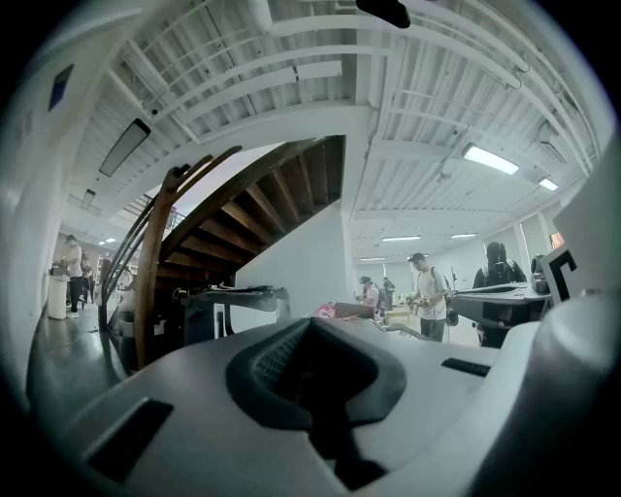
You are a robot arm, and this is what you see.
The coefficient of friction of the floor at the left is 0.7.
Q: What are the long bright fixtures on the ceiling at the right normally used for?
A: They are normally used to light up the room.
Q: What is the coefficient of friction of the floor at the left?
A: The floor at the left has a coefficient of friction of 0.7.
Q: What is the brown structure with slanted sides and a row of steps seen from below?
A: It is a staircase.
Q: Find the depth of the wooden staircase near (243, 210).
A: Roughly 1.55 m.
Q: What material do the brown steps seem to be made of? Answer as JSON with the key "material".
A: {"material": "wood"}
